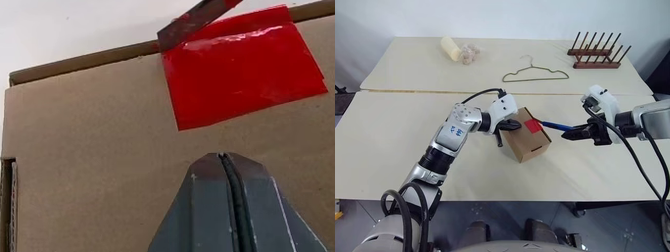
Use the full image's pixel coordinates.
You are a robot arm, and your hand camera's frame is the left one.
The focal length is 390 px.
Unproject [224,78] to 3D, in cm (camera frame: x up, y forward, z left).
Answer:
(1.5, 12.3, -1.8)

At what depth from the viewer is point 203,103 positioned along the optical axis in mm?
119

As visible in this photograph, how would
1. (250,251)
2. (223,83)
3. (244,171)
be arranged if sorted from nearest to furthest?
(250,251) → (244,171) → (223,83)

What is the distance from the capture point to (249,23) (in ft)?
0.44

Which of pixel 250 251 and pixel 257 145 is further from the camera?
pixel 257 145

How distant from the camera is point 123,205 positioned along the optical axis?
10.3cm

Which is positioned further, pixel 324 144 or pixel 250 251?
pixel 324 144

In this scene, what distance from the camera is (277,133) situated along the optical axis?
0.11 metres

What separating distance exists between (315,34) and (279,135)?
0.04 m

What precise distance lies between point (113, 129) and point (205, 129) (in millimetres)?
28

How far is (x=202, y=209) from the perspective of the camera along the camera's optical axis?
2.75 inches

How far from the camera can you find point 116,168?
0.11 m

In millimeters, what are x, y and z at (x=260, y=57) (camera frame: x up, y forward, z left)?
(22, 126, -30)

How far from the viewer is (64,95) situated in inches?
5.02

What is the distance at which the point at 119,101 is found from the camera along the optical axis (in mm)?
123

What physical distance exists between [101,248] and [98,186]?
0.02 meters

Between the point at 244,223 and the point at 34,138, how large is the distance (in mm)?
78
